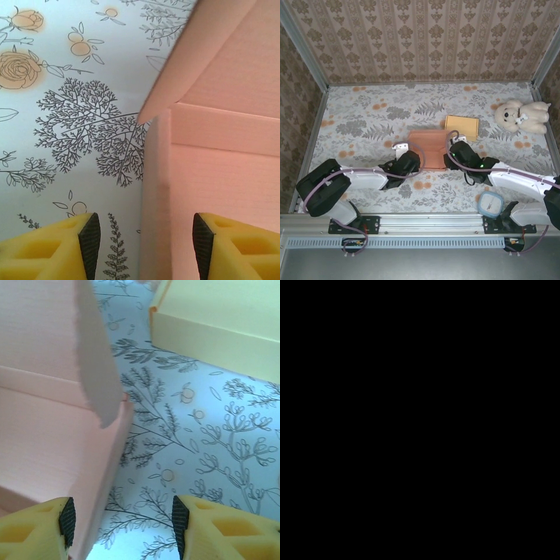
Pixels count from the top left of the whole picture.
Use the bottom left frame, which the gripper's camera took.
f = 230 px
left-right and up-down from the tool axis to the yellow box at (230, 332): Right by 0.08 m, up by 0.06 m
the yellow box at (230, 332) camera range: 0.16 m
